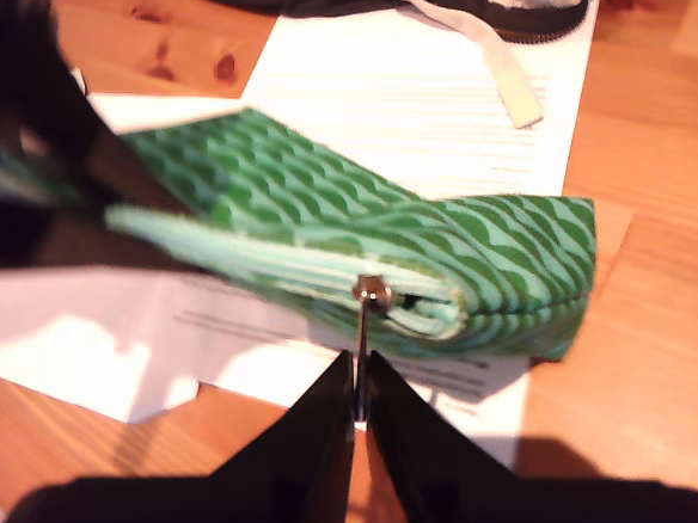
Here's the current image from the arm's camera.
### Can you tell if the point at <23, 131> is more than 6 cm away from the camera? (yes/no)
Yes

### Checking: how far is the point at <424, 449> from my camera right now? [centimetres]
8.6

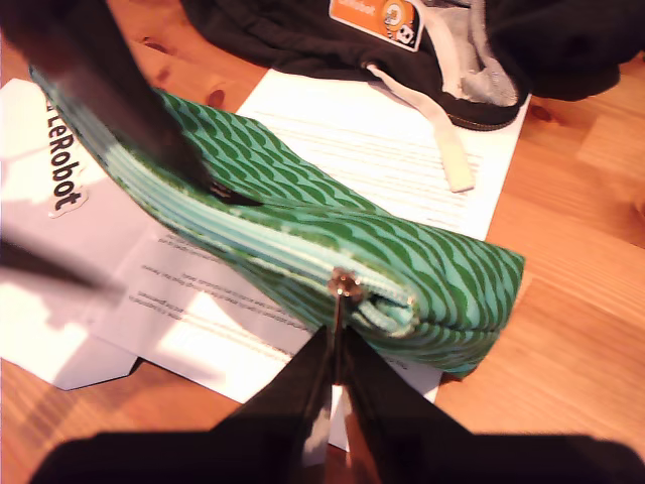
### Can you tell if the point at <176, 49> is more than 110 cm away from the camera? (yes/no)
No

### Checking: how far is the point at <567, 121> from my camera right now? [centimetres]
30.8

